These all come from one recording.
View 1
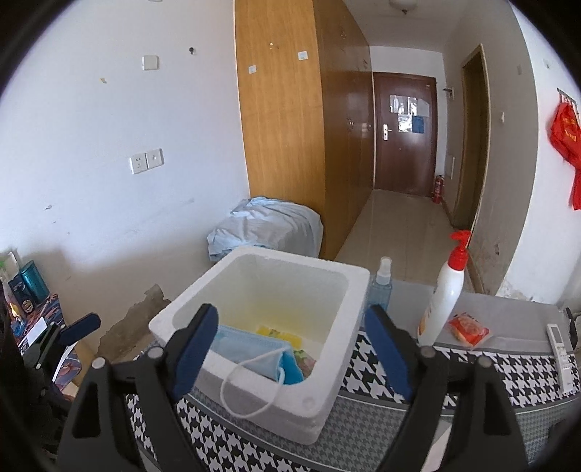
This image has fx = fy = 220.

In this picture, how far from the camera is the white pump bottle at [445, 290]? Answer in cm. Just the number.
24.7
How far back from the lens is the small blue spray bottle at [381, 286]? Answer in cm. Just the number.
32.3
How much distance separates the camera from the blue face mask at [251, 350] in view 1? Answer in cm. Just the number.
20.6
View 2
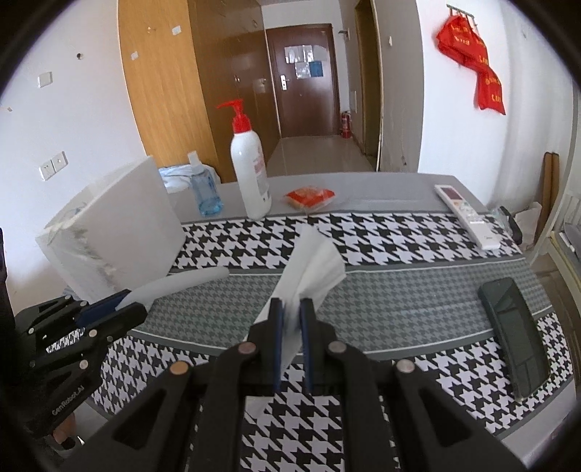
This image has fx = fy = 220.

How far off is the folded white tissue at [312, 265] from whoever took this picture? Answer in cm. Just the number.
12.7
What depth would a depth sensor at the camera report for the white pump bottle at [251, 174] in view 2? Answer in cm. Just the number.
32.2
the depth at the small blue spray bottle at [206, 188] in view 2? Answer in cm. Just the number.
37.9
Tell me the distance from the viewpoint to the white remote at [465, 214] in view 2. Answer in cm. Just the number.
29.2
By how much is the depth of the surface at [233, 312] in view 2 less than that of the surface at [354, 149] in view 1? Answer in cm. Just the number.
167.3
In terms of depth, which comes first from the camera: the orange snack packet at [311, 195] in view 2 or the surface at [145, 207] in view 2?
surface at [145, 207] in view 2
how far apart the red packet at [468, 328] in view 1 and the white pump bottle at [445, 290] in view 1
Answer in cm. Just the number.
13.8
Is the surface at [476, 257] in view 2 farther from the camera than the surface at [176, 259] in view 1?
no
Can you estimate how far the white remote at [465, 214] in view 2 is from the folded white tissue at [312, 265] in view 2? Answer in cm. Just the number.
33.7
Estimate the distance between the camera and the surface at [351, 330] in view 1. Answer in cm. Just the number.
17.1
